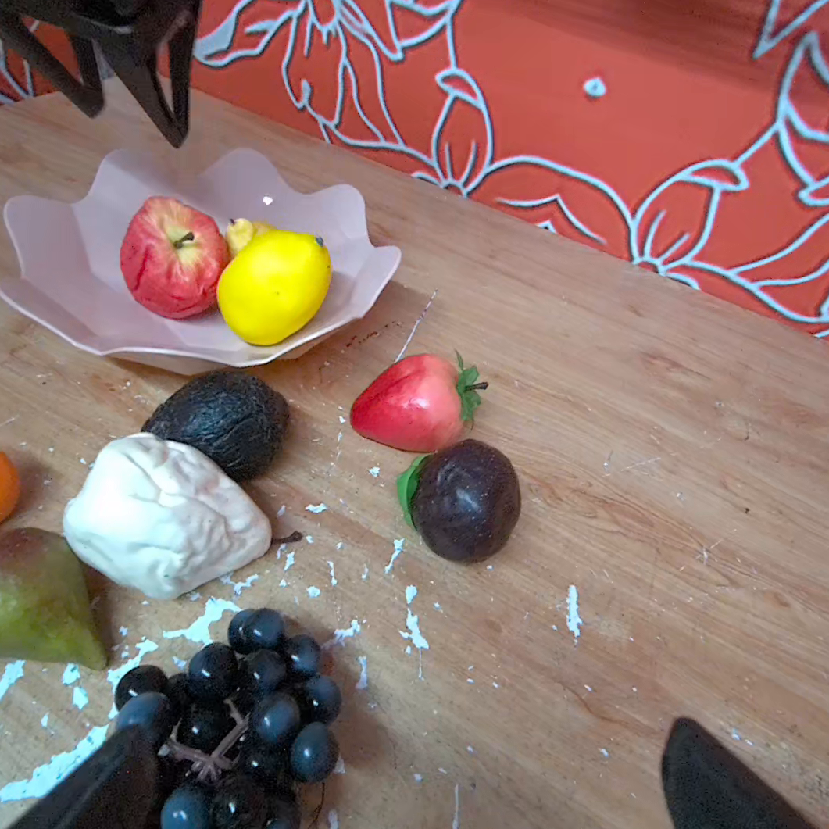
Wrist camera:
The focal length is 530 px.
Approaching the strawberry seen at (410, 402) to sweep it over to the pear: come at it from the left or right, in camera terms? right
Splitting the picture with one vertical line so the avocado and the dark round fruit seen at (466, 501) land on different sides, which side gets the dark round fruit seen at (466, 501): left or right? right
Would shoving the pear rightward bring it closer to the middle of the picture? yes
If a second camera were placed far out along the first camera's view direction, facing back at it, which object would it see as more distant, the pear or the strawberry seen at (410, 402)? the pear
Should a rope on the avocado be pulled rightwards to centre it in the frame? yes
